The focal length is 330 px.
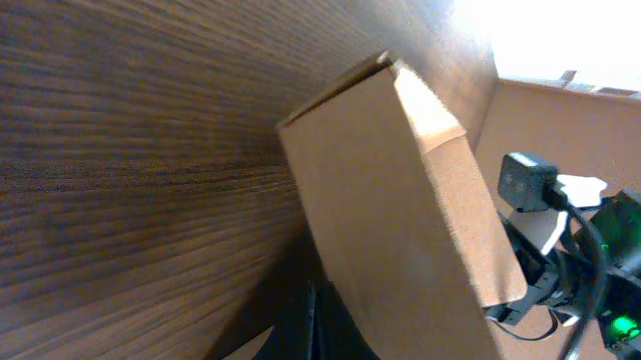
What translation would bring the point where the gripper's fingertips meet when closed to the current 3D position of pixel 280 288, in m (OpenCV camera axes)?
(-0.021, 0.024, 0.078)

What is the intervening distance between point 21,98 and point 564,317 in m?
0.397

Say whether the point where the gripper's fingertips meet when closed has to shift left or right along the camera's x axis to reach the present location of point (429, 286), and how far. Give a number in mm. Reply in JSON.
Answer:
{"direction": "right", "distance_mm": 27}

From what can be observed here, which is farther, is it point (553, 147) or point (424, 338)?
point (553, 147)

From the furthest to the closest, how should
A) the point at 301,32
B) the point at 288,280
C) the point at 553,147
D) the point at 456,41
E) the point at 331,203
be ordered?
the point at 553,147, the point at 456,41, the point at 288,280, the point at 301,32, the point at 331,203

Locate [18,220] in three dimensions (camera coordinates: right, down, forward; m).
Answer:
(-0.064, 0.008, 0.068)

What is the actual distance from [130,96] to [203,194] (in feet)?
0.130

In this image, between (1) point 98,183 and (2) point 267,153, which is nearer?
(1) point 98,183

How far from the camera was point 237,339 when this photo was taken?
0.503ft

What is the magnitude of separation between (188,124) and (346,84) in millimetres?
48

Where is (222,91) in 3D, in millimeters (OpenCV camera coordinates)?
(-31, -28, 102)

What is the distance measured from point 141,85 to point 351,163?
0.056 metres

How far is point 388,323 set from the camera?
0.086 m

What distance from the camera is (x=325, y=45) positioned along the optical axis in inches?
5.53

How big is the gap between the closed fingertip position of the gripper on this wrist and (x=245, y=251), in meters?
0.053

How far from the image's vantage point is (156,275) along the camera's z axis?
0.334 feet

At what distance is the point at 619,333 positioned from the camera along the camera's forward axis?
0.273 metres

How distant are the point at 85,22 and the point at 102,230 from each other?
0.161 feet

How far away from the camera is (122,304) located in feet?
0.311

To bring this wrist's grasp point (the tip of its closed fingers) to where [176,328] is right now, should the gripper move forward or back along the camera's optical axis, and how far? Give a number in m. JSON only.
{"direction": "forward", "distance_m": 0.021}

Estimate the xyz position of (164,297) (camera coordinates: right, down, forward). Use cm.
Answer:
(-5.2, 3.9, 10.7)

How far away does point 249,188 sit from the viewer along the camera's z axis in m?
0.128

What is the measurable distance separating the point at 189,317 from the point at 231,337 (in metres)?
0.035

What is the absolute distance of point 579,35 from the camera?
445mm

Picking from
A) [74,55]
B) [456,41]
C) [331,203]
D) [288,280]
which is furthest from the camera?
[456,41]

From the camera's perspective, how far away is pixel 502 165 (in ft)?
0.962

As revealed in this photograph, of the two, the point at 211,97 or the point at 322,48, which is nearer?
the point at 211,97
